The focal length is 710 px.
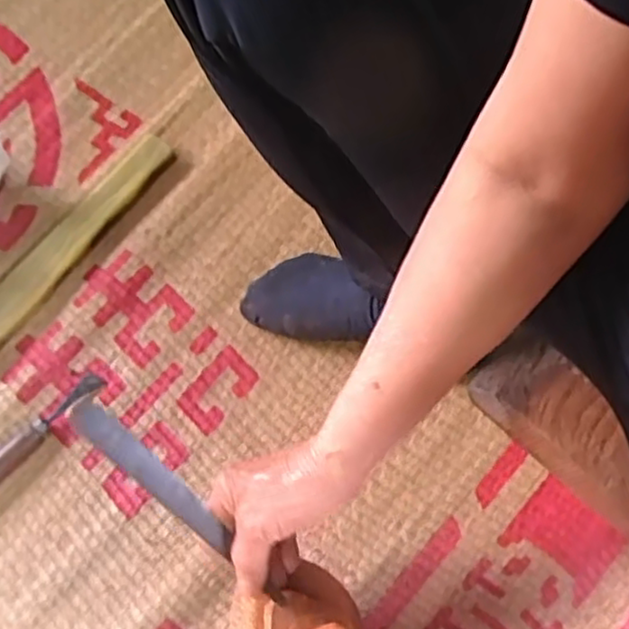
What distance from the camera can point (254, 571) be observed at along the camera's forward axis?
459mm

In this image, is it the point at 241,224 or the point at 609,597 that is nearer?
the point at 609,597

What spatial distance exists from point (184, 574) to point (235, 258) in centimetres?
28.5

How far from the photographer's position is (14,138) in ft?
2.319

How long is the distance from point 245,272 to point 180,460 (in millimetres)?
183

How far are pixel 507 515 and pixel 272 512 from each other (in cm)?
23.7

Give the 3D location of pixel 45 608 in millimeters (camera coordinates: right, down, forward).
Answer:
(-218, 239, 555)

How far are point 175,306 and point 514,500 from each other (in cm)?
34.1

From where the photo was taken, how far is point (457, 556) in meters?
0.568

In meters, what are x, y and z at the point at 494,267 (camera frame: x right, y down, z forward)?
(0.091, -0.023, 0.364)

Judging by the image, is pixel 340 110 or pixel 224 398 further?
pixel 224 398

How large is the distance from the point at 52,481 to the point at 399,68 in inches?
17.19

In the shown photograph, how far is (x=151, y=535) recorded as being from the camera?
576 millimetres

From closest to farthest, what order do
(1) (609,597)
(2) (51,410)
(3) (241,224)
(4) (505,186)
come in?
(4) (505,186) → (1) (609,597) → (2) (51,410) → (3) (241,224)

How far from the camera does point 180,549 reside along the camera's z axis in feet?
1.874

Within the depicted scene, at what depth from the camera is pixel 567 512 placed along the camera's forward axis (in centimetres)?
57.6

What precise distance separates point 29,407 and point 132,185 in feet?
0.739

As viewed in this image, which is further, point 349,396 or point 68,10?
point 68,10

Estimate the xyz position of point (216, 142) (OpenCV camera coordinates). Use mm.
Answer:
(-97, -168, 712)

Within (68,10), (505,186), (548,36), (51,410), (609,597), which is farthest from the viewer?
(68,10)

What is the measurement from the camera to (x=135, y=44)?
0.756 m

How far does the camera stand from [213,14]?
349mm

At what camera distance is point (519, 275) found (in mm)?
368
